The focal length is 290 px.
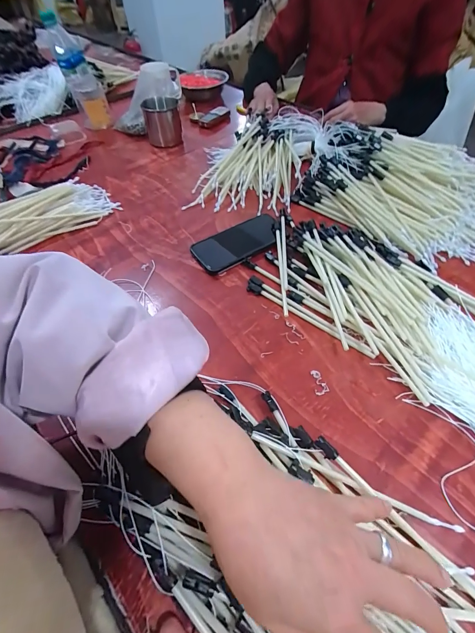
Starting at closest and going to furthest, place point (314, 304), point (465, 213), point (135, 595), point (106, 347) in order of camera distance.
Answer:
point (106, 347) → point (135, 595) → point (314, 304) → point (465, 213)

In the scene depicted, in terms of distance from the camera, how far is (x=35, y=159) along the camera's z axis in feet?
2.247

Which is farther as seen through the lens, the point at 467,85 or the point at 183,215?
the point at 467,85

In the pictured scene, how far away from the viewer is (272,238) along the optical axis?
0.497 m

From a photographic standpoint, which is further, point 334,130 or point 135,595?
point 334,130

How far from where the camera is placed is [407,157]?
0.558 meters

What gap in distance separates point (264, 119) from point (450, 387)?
24.74 inches

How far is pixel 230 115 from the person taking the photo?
2.807 feet

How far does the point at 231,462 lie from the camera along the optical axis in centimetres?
18.0

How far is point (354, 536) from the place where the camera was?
0.603 feet

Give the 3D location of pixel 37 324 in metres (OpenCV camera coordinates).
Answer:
(-0.124, 0.005, 0.182)

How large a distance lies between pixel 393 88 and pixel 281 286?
2.658 ft

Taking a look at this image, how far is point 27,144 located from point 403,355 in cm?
95.8

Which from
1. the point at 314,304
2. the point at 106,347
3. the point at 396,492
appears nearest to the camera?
the point at 106,347

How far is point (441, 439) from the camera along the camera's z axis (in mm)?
315

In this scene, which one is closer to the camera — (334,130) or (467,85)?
(334,130)

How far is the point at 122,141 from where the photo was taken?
0.773 m

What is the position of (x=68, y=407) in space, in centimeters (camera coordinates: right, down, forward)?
(-11.3, 6.1, 19.6)

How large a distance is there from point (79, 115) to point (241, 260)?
2.416 feet

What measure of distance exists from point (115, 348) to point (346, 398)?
0.269m

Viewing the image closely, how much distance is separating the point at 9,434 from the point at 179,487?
99mm

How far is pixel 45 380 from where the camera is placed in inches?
7.06

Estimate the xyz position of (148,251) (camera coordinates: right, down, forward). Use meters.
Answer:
(-0.152, -0.111, 0.500)
